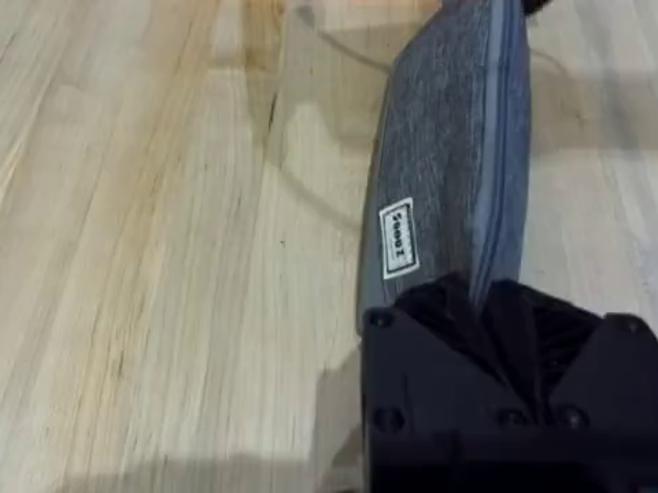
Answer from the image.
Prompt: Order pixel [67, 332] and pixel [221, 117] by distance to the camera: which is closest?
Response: pixel [67, 332]

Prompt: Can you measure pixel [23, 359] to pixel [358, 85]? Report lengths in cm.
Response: 24.9

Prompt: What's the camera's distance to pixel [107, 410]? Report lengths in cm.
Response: 23.4

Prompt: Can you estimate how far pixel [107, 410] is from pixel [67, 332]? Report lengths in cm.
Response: 4.5

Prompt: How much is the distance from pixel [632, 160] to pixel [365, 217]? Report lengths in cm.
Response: 19.2

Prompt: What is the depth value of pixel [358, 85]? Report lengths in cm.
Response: 33.7

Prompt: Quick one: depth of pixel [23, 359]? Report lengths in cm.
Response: 24.2

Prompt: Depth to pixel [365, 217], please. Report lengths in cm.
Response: 28.5

